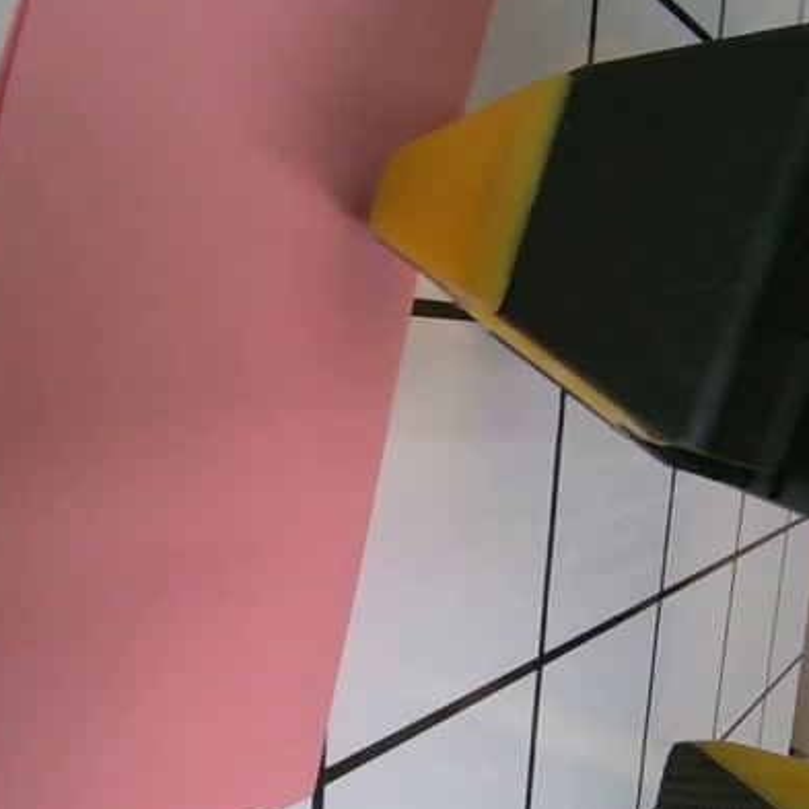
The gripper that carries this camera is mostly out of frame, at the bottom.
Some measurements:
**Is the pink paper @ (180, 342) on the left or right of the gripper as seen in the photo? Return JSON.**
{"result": "left"}

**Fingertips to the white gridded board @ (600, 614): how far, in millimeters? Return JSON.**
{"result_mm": 207}

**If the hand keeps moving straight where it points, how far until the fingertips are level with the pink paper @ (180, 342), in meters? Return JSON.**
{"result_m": 0.059}

